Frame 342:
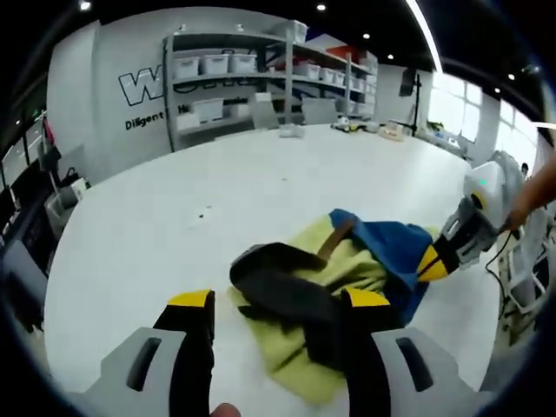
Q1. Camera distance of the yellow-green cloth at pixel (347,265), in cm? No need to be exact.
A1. 21 cm

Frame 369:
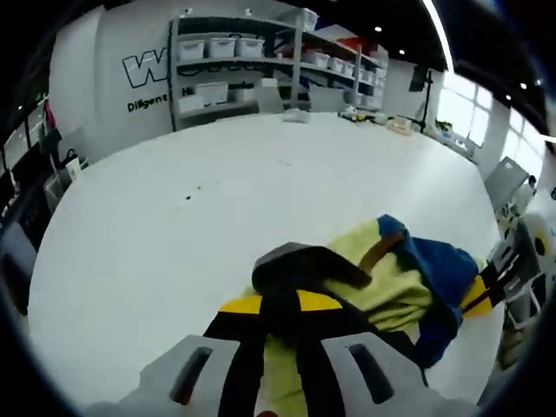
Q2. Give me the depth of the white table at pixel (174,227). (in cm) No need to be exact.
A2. 24 cm

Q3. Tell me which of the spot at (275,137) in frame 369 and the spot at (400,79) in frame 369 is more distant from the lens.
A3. the spot at (400,79) in frame 369

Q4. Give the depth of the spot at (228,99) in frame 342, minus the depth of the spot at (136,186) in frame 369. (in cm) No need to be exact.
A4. 191 cm

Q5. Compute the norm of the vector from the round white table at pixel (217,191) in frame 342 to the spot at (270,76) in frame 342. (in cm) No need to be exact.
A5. 209 cm

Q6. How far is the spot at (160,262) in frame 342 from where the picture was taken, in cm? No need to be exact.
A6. 24 cm

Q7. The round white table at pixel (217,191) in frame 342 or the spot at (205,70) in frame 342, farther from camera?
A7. the spot at (205,70) in frame 342

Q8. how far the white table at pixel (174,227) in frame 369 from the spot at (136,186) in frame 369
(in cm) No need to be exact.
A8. 21 cm

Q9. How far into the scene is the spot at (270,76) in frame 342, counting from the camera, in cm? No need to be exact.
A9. 182 cm

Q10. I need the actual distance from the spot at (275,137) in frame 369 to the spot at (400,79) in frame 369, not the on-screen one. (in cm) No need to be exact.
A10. 500 cm

